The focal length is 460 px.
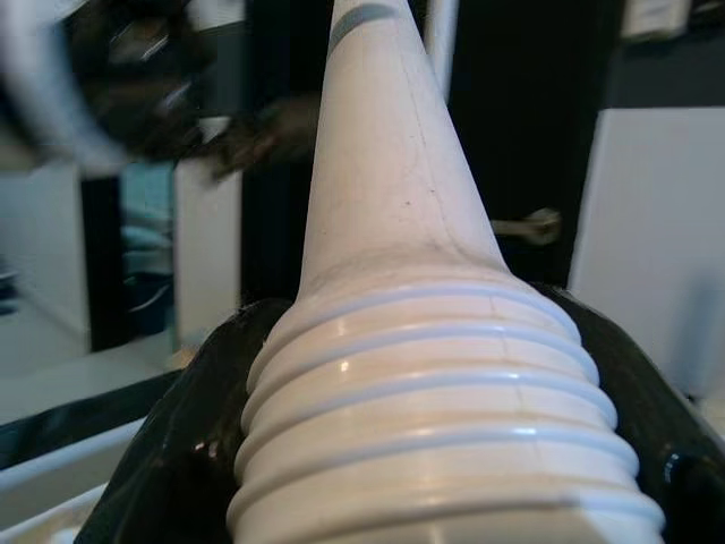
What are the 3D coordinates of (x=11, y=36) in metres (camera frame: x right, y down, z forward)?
(-0.100, -0.065, 0.129)

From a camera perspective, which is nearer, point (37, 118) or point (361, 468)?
point (361, 468)

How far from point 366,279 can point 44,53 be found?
136 millimetres

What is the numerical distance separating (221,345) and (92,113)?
0.377 feet

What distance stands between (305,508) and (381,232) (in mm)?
36

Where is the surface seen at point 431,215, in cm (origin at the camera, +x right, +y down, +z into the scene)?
(1.0, -0.7, 6.6)

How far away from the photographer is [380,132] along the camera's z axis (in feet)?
0.25

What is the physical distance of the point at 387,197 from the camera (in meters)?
0.07

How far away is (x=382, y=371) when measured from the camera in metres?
0.06

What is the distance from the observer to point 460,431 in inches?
2.09

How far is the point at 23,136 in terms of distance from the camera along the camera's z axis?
0.14 meters

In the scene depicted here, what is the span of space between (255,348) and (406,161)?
38 mm

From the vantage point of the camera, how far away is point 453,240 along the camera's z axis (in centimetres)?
6.4

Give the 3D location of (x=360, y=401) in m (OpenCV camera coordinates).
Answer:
(0.000, 0.017, 0.056)

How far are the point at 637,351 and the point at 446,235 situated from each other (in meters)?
0.04

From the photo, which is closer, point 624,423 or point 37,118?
point 624,423

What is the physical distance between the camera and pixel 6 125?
140 millimetres

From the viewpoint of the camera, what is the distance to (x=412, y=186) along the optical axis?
0.227 feet

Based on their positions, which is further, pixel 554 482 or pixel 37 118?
pixel 37 118

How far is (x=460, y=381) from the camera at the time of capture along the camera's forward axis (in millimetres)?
56
